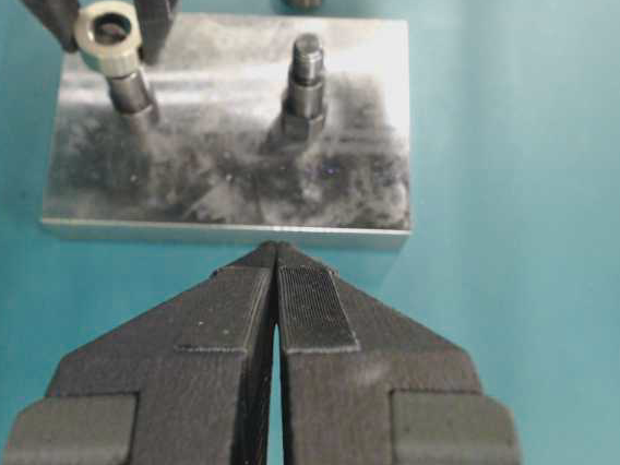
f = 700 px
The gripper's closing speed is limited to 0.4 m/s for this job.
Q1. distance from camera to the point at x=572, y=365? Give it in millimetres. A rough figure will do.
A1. 285 mm

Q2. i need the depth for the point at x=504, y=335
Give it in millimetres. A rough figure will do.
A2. 287 mm

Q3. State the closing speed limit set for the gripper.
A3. The gripper's closing speed limit is 0.4 m/s.

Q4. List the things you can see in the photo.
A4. I can see a rectangular plate with upright posts, a ring-shaped part at the upper left, black gripper fingers and a teal surface.

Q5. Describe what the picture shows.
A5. Black gripper fingers point towards a shiny plate with upright posts on a teal surface, while something dark holds a brass-coloured ring over one post.

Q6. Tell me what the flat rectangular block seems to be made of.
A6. It seems to be made of bare metal, probably steel.

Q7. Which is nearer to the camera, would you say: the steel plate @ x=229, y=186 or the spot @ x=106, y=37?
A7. The spot @ x=106, y=37

